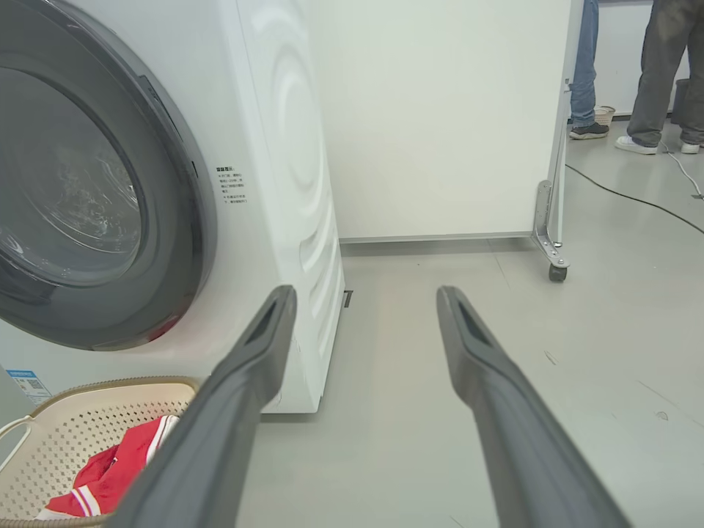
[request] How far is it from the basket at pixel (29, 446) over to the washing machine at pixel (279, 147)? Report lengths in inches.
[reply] 22.8in or so.
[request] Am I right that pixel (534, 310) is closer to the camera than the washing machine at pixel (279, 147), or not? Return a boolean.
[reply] false
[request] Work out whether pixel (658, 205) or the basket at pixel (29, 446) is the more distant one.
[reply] It would be pixel (658, 205).
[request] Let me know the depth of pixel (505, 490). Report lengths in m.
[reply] Maybe 0.062m.
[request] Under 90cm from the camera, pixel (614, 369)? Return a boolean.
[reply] true
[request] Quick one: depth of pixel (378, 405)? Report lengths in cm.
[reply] The camera is 63.0cm from pixel (378, 405).
